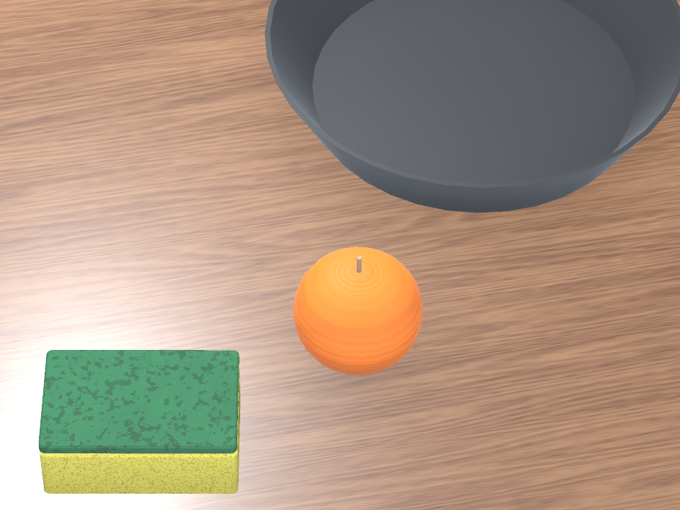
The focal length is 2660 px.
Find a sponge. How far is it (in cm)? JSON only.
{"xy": [140, 421], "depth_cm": 131.9}
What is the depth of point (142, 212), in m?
1.470
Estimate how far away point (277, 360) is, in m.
1.399
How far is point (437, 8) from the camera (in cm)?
157.9
